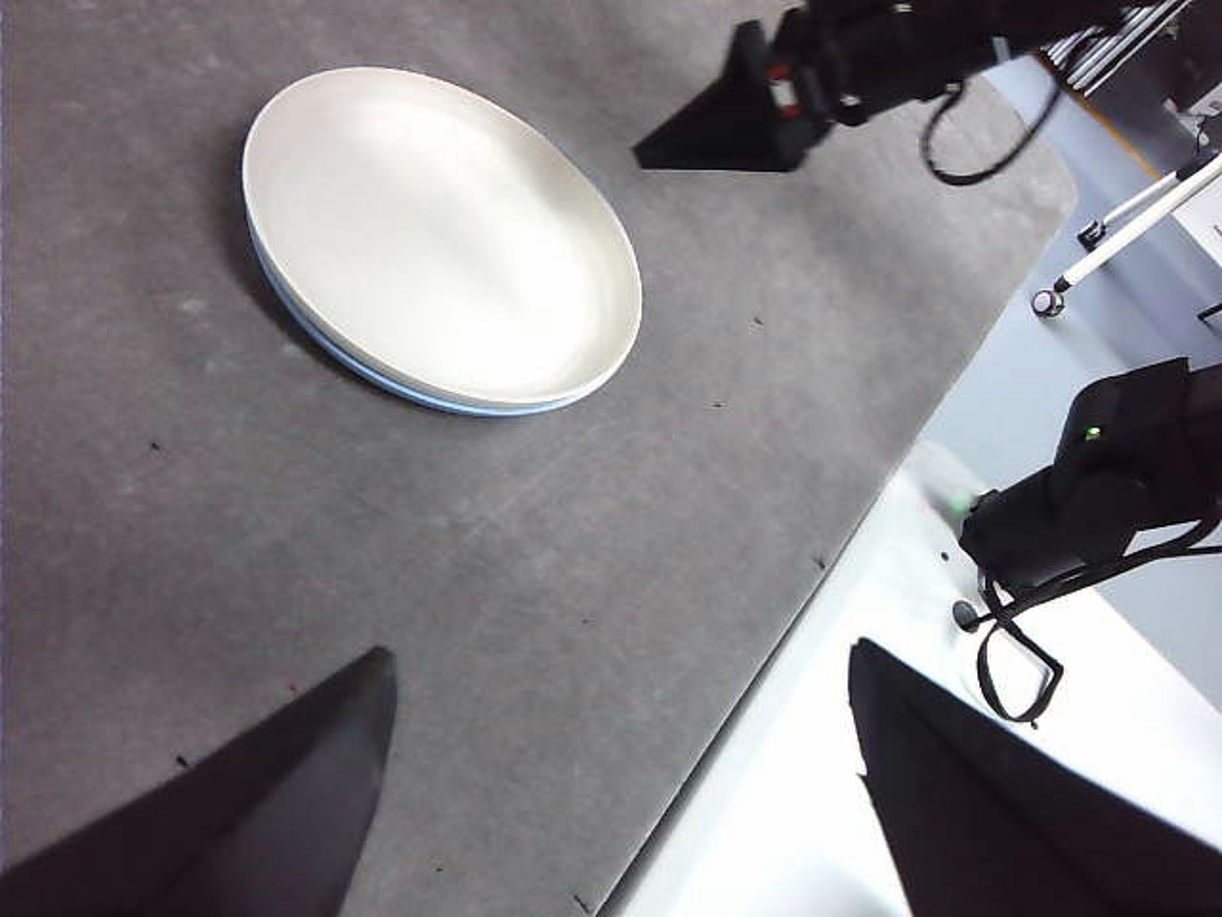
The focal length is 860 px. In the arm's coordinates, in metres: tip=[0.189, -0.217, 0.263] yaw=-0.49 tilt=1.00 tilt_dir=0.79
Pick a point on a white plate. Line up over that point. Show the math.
White plate: at (440, 241)
Where the gripper would land: (354, 890)
Offset right in the picture ≈ -0.010 m (measured in the arm's xy plane; from this camera angle, the point appears right of the landing spot)
Offset up in the picture ≈ 0.303 m
Picture right, in the arm's axes = (cos(yaw), sin(yaw)) = (cos(-0.49), sin(-0.49)) = (0.882, -0.471)
Picture up, in the arm's axes = (-sin(yaw), cos(yaw)) = (0.471, 0.882)
Move = offset right × picture right + offset up × picture up = -0.010 × (0.882, -0.471) + 0.303 × (0.471, 0.882) = (0.134, 0.272) m
Goal = tip + move = (0.189, -0.217) + (0.134, 0.272) = (0.323, 0.055) m
Distance to move = √(0.134² + 0.272²) = 0.303 m
Lined up already (within 0.02 m)? 0.303 ≥ 0.02, so no
